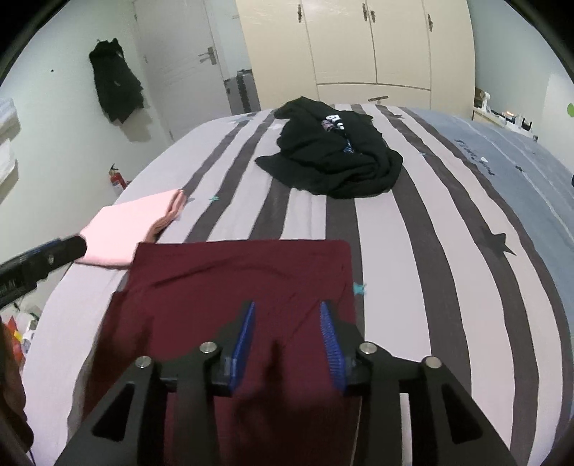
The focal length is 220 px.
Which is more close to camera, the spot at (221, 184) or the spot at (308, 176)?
The spot at (308, 176)
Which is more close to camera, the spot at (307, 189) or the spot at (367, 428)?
The spot at (367, 428)
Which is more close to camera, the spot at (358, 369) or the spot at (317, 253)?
The spot at (358, 369)
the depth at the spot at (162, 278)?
Approx. 23.3 centimeters
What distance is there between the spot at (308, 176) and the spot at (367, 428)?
Approx. 33.9 centimeters
